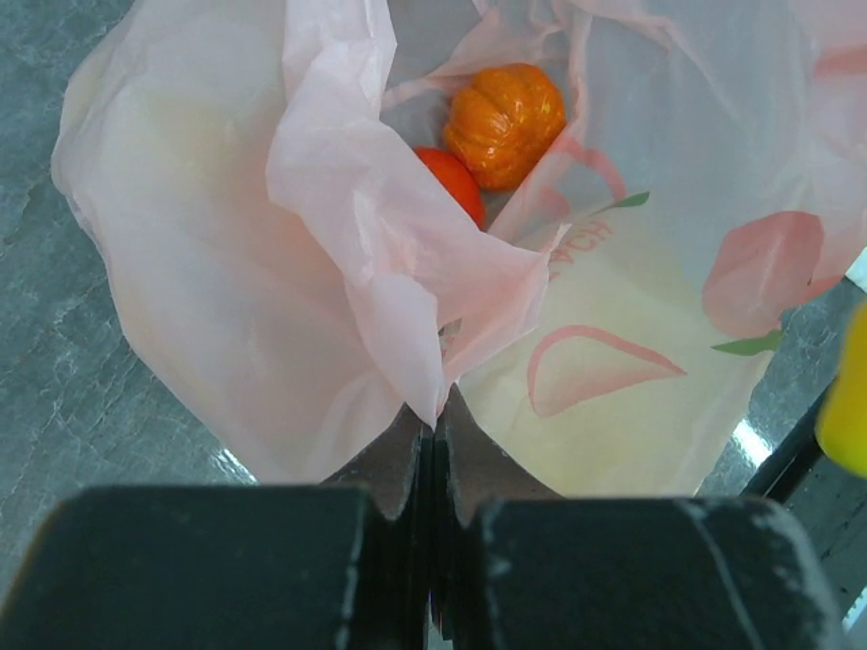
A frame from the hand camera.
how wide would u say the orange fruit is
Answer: 0.073 m or so.
